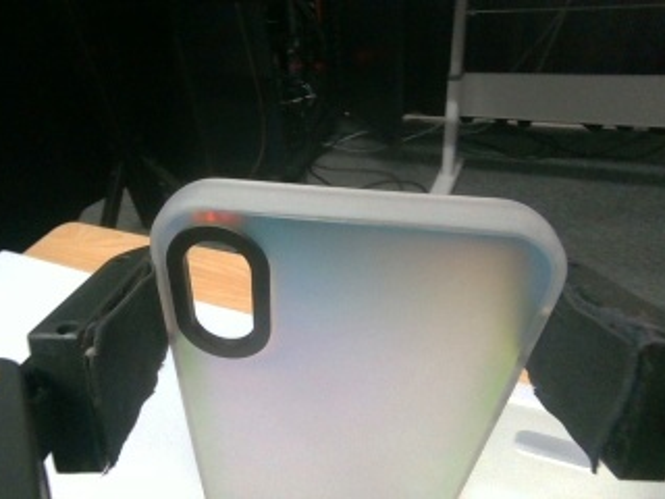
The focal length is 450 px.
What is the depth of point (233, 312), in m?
0.435
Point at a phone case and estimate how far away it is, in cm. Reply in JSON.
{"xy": [343, 404], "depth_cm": 9.1}
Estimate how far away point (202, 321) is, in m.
0.428
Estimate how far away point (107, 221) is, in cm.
149.5
